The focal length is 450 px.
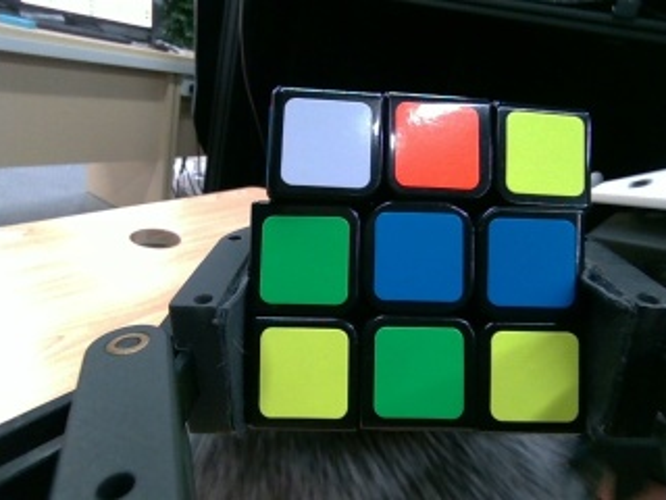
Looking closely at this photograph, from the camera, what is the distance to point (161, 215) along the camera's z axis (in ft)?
1.739

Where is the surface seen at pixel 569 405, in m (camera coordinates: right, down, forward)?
(0.041, 0.027, 0.077)

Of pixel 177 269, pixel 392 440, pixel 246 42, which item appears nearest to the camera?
pixel 392 440

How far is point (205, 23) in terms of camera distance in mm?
1490

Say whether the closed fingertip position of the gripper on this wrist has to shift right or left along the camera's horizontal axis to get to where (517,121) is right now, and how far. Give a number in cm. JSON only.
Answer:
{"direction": "right", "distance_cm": 1.9}

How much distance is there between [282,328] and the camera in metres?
0.083

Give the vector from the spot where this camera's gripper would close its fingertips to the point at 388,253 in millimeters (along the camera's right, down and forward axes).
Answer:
(-5, -1, -29)

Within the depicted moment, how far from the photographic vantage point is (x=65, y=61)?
146.2cm

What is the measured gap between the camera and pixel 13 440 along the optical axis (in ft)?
0.213

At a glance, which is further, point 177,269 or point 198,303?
point 177,269

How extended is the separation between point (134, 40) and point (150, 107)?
312 mm

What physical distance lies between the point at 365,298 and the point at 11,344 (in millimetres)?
302

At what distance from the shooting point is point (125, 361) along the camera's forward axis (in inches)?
2.70

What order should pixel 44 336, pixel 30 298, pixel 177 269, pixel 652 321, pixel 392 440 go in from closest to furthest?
pixel 652 321 < pixel 392 440 < pixel 44 336 < pixel 30 298 < pixel 177 269

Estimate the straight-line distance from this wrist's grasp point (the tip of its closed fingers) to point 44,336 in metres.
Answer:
0.290

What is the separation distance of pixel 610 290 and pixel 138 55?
1.854 m

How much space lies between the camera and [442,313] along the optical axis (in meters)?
0.082

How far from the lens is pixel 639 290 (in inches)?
2.79

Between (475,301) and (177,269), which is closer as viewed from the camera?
(475,301)

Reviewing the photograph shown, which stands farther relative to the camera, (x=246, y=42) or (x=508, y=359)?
(x=246, y=42)

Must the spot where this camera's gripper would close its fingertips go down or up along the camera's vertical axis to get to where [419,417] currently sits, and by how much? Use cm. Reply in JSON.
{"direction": "down", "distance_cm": 2.8}

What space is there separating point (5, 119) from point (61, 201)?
0.663 metres

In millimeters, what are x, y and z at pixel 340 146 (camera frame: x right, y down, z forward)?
(1, -19, 82)

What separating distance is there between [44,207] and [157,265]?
1.853 meters

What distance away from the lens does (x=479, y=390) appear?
0.259ft

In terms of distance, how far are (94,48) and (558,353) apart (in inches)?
69.72

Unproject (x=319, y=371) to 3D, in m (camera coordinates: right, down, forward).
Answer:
(-0.002, 0.022, 0.082)
